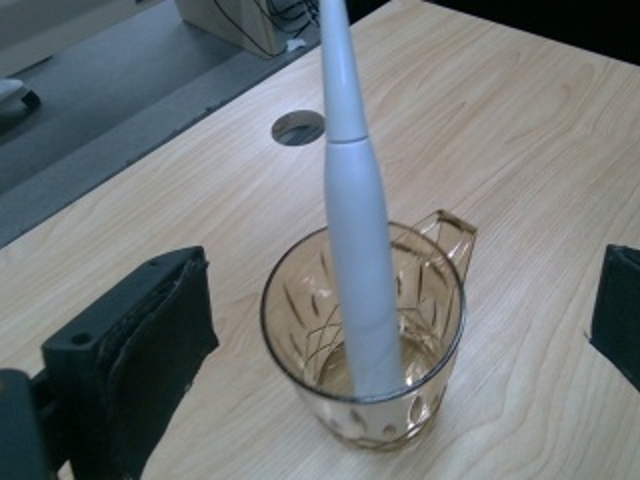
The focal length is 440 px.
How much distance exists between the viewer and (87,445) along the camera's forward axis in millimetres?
63

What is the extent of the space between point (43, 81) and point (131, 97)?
1.411 ft

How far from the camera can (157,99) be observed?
1.528m

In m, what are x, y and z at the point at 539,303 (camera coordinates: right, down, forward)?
(0.133, 0.038, 0.253)

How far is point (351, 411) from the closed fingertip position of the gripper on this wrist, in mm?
63

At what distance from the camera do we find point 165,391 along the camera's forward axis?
7.7 centimetres

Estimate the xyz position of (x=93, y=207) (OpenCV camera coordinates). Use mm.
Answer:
(-183, -27, 366)

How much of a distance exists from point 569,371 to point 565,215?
0.114 metres

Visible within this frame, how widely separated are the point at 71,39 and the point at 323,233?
1.279m

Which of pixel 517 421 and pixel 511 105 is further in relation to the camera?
pixel 511 105

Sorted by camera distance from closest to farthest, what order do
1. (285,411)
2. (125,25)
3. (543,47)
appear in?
(285,411) < (543,47) < (125,25)

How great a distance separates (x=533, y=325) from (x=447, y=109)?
0.211 metres

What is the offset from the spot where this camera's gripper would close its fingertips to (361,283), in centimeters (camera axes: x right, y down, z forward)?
(-0.2, 0.9, 5.8)

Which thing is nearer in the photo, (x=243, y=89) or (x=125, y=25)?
(x=243, y=89)

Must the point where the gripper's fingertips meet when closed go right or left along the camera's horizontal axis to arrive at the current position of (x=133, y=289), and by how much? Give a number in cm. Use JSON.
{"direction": "left", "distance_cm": 5.0}

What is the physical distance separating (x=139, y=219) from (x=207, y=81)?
1343mm

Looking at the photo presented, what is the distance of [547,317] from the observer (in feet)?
0.812

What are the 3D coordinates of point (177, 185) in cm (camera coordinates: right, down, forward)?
(-11.7, -4.5, 36.8)

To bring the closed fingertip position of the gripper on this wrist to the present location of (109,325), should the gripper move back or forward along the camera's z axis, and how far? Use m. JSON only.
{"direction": "back", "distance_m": 0.047}

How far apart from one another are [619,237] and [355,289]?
212 millimetres

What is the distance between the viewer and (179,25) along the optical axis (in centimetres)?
183.9

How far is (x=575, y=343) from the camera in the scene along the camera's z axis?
236 millimetres

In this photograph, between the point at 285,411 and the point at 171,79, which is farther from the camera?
the point at 171,79

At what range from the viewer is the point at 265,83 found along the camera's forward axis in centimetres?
43.9

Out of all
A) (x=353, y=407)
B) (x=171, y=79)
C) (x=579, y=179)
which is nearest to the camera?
(x=353, y=407)

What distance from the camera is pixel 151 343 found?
7.2 centimetres

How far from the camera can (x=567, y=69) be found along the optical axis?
0.386 metres
